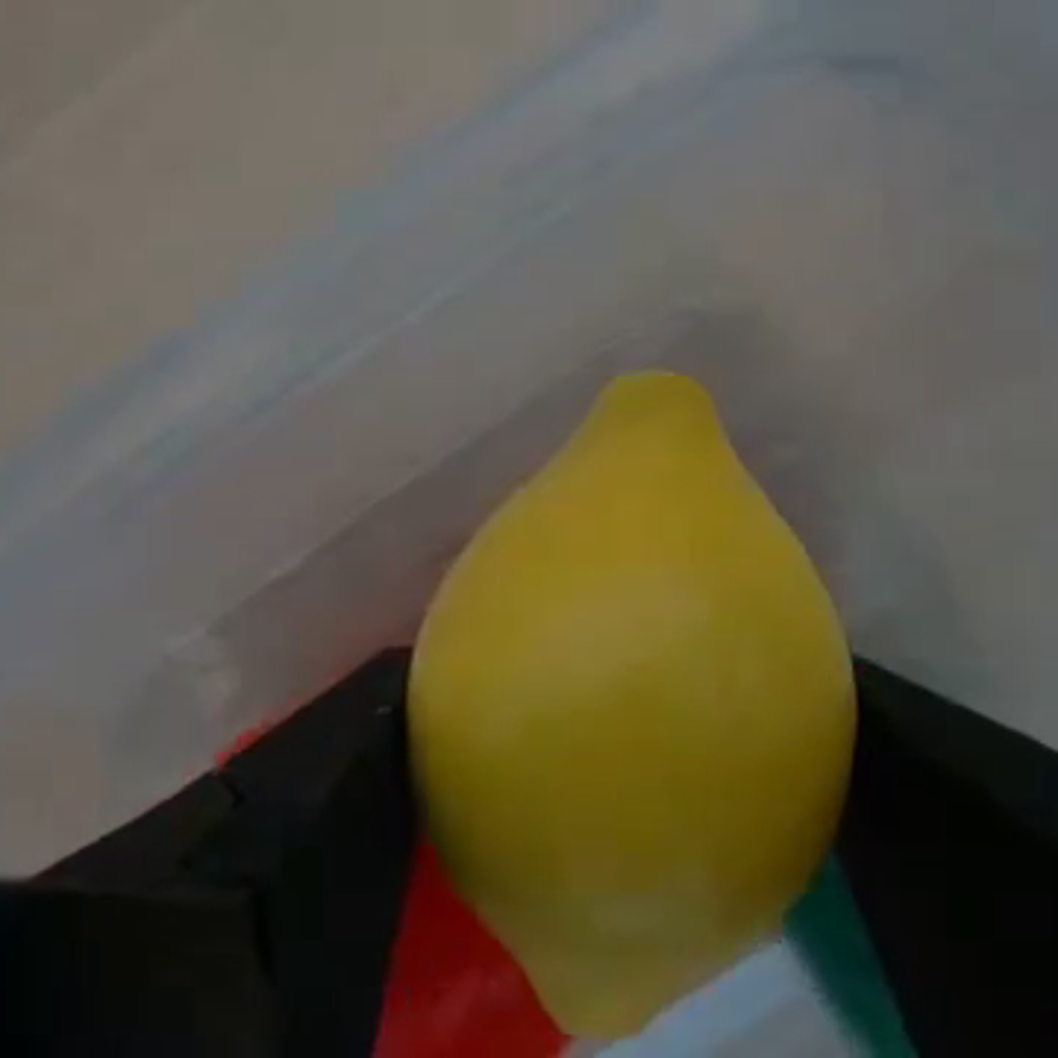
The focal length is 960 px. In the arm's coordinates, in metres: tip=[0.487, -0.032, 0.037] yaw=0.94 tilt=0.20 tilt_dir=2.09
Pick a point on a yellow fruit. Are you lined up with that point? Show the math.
Yellow fruit: pixel (633, 692)
Where the gripper would land: (616, 704)
Gap right in the picture ≈ -0.004 m
Gap up in the picture ≈ 0.012 m
Picture right, in the arm's axes = (cos(yaw), sin(yaw)) = (cos(0.94), sin(0.94)) = (0.590, 0.808)
Picture up, in the arm's axes = (-sin(yaw), cos(yaw)) = (-0.808, 0.590)
Move = gap right × picture right + gap up × picture up = -0.004 × (0.590, 0.808) + 0.012 × (-0.808, 0.590) = (-0.012, 0.004) m
Goal = tip + move = (0.487, -0.032) + (-0.012, 0.004) = (0.475, -0.028) m
Distance to move = √((-0.012)² + 0.004²) = 0.013 m
Lined up (within 0.02 m)? 0.013 < 0.02, so yes
